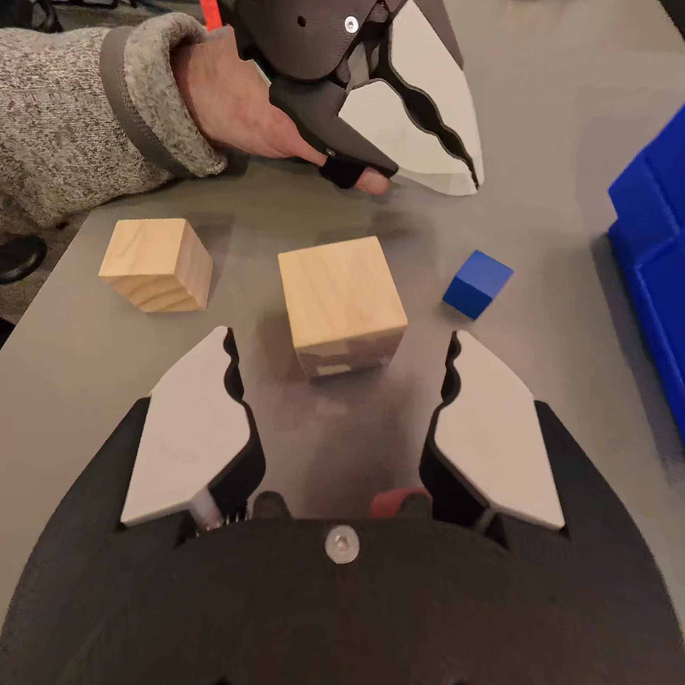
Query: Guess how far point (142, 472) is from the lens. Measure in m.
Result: About 0.065 m.
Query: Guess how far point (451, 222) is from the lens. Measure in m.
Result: About 0.214 m.
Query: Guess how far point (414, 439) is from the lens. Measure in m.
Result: About 0.154 m.
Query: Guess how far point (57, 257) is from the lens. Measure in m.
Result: About 1.212 m.
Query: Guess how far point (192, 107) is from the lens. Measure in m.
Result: About 0.180 m.
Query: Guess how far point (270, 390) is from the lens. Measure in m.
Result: About 0.164 m.
